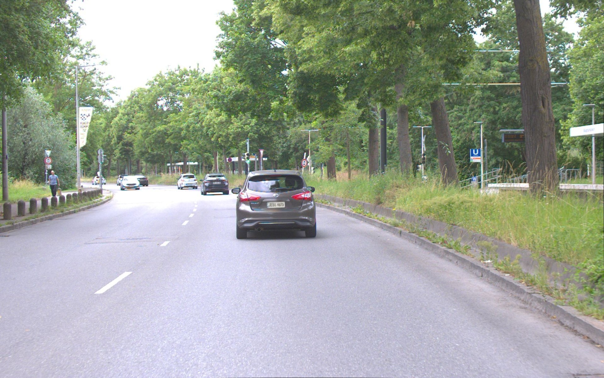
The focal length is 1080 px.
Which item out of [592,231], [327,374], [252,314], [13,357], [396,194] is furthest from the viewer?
[396,194]

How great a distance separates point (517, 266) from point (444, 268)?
2.95m

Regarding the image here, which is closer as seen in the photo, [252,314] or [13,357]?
[13,357]

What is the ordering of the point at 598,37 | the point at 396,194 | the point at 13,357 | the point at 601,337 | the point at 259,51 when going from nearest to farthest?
the point at 13,357
the point at 601,337
the point at 396,194
the point at 259,51
the point at 598,37

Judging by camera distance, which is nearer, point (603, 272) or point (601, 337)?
point (601, 337)

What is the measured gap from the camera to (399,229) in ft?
82.9

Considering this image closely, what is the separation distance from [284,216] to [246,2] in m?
38.4

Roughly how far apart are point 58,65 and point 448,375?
32.9m

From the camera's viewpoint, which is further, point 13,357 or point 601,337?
point 601,337

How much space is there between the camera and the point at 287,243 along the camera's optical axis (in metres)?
22.6

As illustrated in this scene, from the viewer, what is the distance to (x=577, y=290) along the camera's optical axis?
1187 centimetres

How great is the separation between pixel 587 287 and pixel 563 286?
0.73m

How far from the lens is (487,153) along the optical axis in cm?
7513

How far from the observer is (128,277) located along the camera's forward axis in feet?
51.4

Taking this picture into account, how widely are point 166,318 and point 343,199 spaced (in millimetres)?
31345

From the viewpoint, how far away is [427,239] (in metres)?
21.4

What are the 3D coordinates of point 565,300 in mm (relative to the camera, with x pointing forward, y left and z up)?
(11366, -2804, -1209)

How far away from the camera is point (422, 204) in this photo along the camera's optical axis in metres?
26.6

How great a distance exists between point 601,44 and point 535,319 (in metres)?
61.1

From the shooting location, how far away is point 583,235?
1266 cm

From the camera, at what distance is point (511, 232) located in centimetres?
1633

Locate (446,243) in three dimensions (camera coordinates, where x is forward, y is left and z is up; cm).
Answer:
(1948, -265, -104)

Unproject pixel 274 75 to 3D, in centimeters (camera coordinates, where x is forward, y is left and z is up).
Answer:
(5824, 137, 586)
